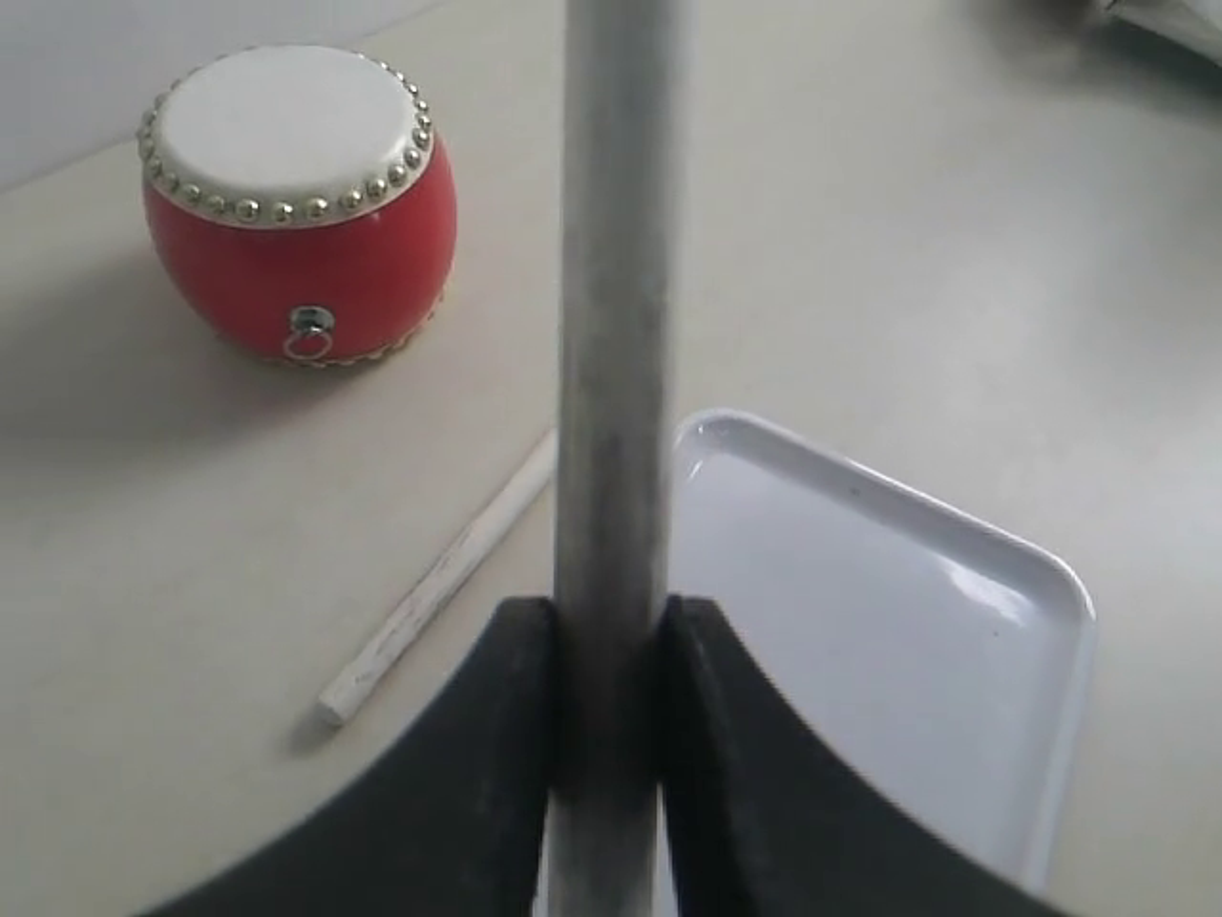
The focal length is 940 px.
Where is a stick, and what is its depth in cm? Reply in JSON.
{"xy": [615, 287], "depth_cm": 9.6}
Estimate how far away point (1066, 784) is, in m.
0.361
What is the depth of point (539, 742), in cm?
9.6
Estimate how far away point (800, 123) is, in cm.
61.4
